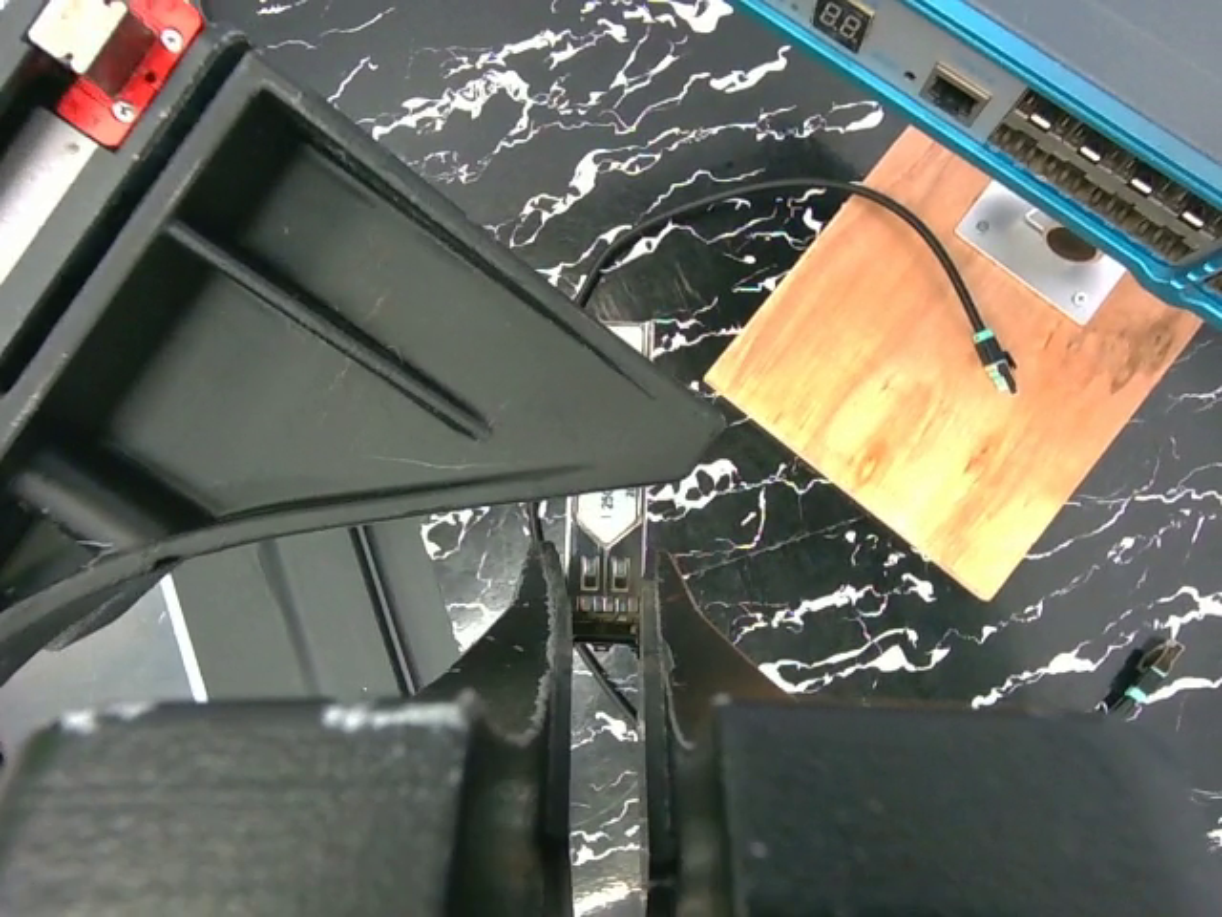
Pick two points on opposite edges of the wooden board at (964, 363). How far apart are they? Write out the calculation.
Real size ≈ 21.9 cm
Edges: (812, 247), (1095, 463)
Size in pixels = √((1095 − 812)² + (463 − 247)²) = 356 px
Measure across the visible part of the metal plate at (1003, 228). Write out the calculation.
Real size ≈ 9.9 cm
Edges: (975, 205), (1105, 298)
Size in pixels = √((1105 − 975)² + (298 − 205)²) = 160 px
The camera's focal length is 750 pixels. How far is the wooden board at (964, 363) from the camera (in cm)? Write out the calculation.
Distance from the camera = focal length × real size ÷ size in pixels = 750 × 21.9 ÷ 356 = 46.1 cm
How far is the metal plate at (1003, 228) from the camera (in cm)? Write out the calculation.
Distance from the camera = focal length × real size ÷ size in pixels = 750 × 9.9 ÷ 160 = 46.4 cm
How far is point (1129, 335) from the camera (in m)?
0.46
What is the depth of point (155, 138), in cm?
8.9
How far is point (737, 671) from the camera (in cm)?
8.7
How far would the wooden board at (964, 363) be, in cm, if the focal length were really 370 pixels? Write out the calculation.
Distance from the camera = focal length × real size ÷ size in pixels = 370 × 21.9 ÷ 356 = 22.8 cm
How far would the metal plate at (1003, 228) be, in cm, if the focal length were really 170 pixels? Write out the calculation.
Distance from the camera = focal length × real size ÷ size in pixels = 170 × 9.9 ÷ 160 = 10.5 cm
